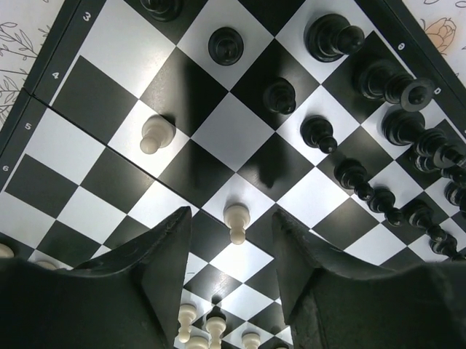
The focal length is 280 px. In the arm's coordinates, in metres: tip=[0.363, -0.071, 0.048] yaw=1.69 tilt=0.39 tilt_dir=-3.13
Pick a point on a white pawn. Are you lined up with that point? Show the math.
White pawn: at (159, 131)
Going straight down, the gripper lands at: (229, 195)
Offset right in the picture ≈ -0.034 m
Offset up in the picture ≈ 0.042 m
Picture right, in the arm's axes = (cos(yaw), sin(yaw)) = (cos(1.69), sin(1.69)) = (-0.119, 0.993)
Picture up, in the arm's axes = (-sin(yaw), cos(yaw)) = (-0.993, -0.119)
Move = offset right × picture right + offset up × picture up = -0.034 × (-0.119, 0.993) + 0.042 × (-0.993, -0.119) = (-0.038, -0.039) m
Goal = tip + move = (0.363, -0.071) + (-0.038, -0.039) = (0.325, -0.110) m
Distance to move = √((-0.038)² + (-0.039)²) = 0.054 m
Lined up (within 0.02 m)? 0.054 ≥ 0.02, so no
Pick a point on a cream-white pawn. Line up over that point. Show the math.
Cream-white pawn: at (188, 313)
Going straight down, the gripper lands at: (229, 195)
Offset right in the picture ≈ -0.030 m
Offset up in the picture ≈ -0.101 m
Picture right, in the arm's axes = (cos(yaw), sin(yaw)) = (cos(1.69), sin(1.69)) = (-0.119, 0.993)
Picture up, in the arm's axes = (-sin(yaw), cos(yaw)) = (-0.993, -0.119)
Move = offset right × picture right + offset up × picture up = -0.030 × (-0.119, 0.993) + (-0.101) × (-0.993, -0.119) = (0.104, -0.018) m
Goal = tip + move = (0.363, -0.071) + (0.104, -0.018) = (0.467, -0.089) m
Distance to move = √(0.104² + (-0.018)²) = 0.106 m
Lined up to begin with (within 0.02 m)? 0.106 ≥ 0.02, so no
